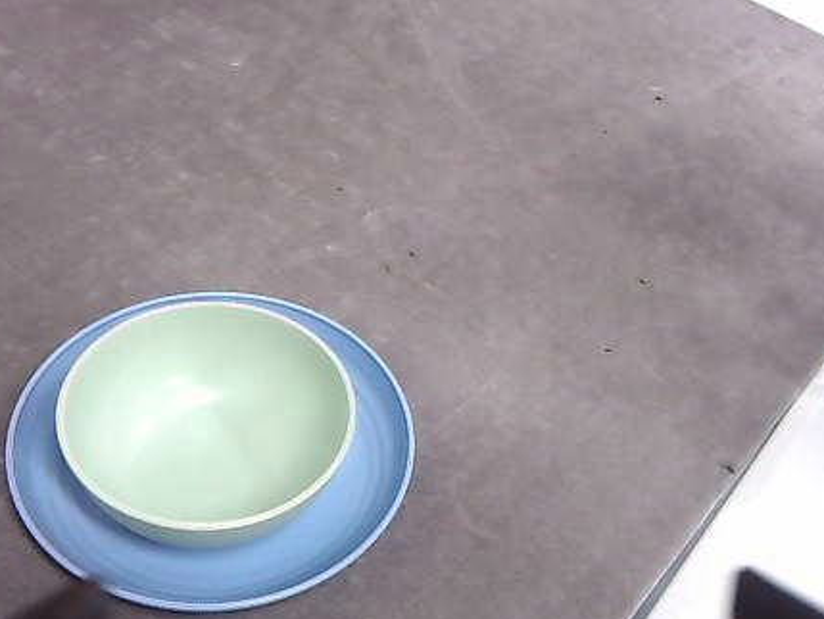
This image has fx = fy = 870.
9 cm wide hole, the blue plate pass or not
no
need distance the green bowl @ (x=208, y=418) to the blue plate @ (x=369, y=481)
9.6 cm
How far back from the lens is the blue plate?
46.0 cm
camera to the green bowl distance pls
47.6 cm
